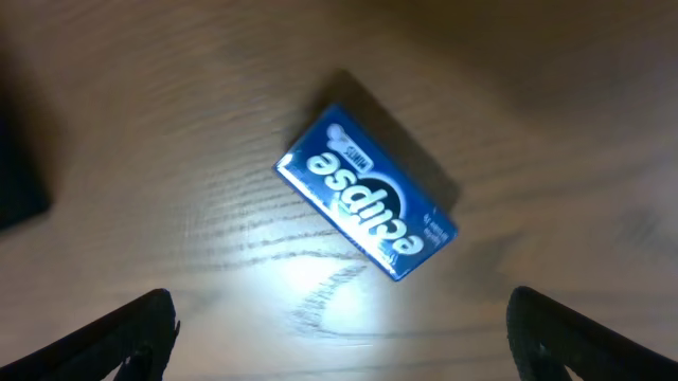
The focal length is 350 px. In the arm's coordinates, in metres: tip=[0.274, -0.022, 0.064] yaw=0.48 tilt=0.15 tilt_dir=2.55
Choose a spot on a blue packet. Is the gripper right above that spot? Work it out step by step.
Blue packet: at (335, 165)
Where the gripper would land: (346, 232)
Gap right in the picture ≈ -0.005 m
Gap up in the picture ≈ 0.030 m
Picture right, in the arm's axes = (cos(yaw), sin(yaw)) = (cos(0.48), sin(0.48)) = (0.887, 0.462)
Picture up, in the arm's axes = (-sin(yaw), cos(yaw)) = (-0.462, 0.887)
Move = gap right × picture right + gap up × picture up = -0.005 × (0.887, 0.462) + 0.030 × (-0.462, 0.887) = (-0.018, 0.024) m
Target = tip + move = (0.274, -0.022) + (-0.018, 0.024) = (0.256, 0.002) m
Distance to move = √((-0.018)² + 0.024²) = 0.030 m
Lined up (within 0.02 m)? 0.030 ≥ 0.02, so no
